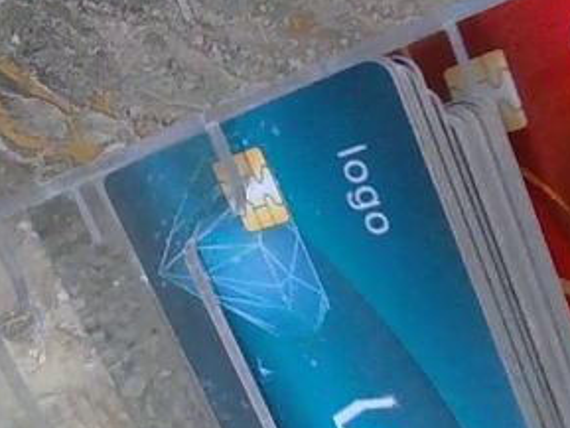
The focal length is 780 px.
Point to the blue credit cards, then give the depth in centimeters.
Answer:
[371,401], 10.8 centimeters

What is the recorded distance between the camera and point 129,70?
15.5 cm

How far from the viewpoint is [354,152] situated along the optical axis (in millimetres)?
96

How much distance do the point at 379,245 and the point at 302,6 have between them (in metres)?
0.10

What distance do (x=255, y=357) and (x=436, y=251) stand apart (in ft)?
0.12

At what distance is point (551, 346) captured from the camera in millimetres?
98

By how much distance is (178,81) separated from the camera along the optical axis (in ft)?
0.53

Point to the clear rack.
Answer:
(14,302)

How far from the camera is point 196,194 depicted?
11.2 centimetres

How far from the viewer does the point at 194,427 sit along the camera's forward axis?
0.15 meters

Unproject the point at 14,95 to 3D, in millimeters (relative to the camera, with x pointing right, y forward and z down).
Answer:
(-48, 142, -21)

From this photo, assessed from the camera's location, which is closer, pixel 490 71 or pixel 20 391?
pixel 490 71

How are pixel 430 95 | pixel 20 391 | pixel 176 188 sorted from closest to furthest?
pixel 430 95 → pixel 176 188 → pixel 20 391

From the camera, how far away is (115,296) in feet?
0.48

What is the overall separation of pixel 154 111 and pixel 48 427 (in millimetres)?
63

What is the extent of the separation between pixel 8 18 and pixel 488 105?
90mm

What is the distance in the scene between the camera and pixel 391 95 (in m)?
0.09

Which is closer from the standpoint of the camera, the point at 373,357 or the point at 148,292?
the point at 373,357

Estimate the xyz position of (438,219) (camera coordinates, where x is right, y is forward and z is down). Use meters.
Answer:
(0.019, 0.092, 0.001)
